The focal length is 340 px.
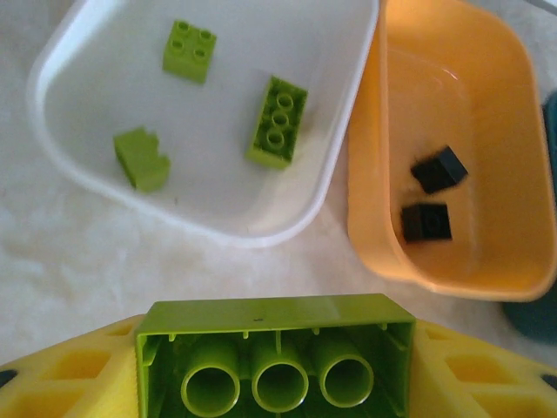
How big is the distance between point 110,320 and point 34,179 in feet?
0.326

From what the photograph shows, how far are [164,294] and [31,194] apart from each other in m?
0.102

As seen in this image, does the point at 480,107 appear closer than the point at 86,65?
No

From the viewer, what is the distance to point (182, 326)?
0.249 feet

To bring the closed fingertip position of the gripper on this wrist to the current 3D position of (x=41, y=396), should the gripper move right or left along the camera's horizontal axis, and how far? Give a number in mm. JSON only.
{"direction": "left", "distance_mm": 39}

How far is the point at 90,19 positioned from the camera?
18.4 centimetres

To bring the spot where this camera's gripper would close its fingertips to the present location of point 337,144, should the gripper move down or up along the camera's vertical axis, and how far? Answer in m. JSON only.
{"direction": "up", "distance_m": 0.076}

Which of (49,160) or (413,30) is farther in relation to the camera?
(413,30)

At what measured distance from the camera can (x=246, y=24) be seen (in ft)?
0.927

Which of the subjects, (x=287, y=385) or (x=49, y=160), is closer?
(x=287, y=385)

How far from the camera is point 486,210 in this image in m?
0.315

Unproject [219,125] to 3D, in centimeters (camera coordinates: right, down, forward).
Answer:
(-4.0, -6.4, 25.7)

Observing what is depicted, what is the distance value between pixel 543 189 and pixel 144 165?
0.303 metres

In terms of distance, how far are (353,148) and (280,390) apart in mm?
222

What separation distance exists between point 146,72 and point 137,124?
0.042 metres

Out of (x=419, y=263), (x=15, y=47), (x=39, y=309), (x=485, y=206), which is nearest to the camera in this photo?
(x=39, y=309)

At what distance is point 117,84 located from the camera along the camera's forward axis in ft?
0.772

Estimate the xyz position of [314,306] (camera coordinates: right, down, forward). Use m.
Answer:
(0.011, 0.024, 0.087)

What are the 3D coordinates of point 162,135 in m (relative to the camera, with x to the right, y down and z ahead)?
(-0.078, -0.054, 0.241)

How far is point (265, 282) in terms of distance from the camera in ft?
0.806

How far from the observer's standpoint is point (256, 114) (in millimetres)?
268

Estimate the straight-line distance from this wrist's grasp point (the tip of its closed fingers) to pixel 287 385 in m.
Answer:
0.013

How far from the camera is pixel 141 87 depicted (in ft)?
0.796

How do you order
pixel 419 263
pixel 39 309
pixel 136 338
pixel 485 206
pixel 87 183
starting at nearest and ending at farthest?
pixel 136 338, pixel 87 183, pixel 39 309, pixel 419 263, pixel 485 206

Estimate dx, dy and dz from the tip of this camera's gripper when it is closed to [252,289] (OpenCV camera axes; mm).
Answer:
(-15, 20, 148)

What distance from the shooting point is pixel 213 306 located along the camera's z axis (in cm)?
8.7

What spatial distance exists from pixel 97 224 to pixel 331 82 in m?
0.196
